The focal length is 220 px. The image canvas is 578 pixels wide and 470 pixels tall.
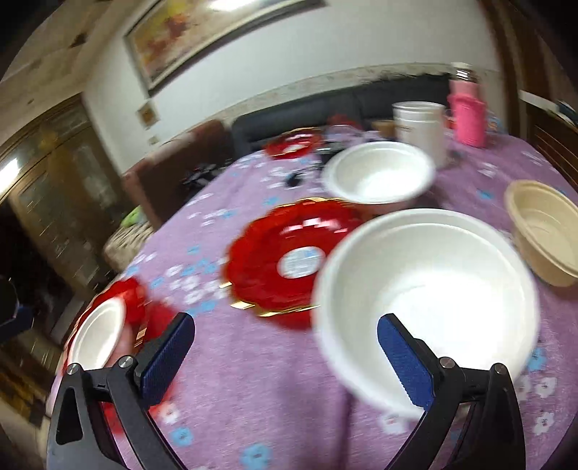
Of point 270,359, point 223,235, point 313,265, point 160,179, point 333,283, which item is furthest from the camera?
point 160,179

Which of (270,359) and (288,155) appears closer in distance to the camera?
(270,359)

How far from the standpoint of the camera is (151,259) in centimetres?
35.2

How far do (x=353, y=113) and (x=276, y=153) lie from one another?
2.892ft

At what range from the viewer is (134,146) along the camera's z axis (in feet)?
7.03

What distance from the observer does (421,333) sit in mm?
131

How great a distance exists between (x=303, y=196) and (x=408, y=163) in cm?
16.7

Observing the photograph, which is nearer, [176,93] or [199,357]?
[199,357]

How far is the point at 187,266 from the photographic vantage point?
0.995 feet

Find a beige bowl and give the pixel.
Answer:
(542,227)

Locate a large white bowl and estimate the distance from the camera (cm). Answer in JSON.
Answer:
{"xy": [426, 290], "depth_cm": 15.1}

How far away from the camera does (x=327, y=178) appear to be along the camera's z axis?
0.25 meters

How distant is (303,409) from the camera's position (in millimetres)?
122

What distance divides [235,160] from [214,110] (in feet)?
2.00

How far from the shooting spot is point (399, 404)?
70 millimetres

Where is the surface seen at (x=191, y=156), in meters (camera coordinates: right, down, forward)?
(-0.663, -0.658, 1.363)

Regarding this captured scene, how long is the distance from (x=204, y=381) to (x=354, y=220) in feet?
0.69

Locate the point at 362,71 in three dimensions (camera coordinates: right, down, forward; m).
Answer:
(0.518, -1.195, 1.062)

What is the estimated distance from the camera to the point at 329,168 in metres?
0.26
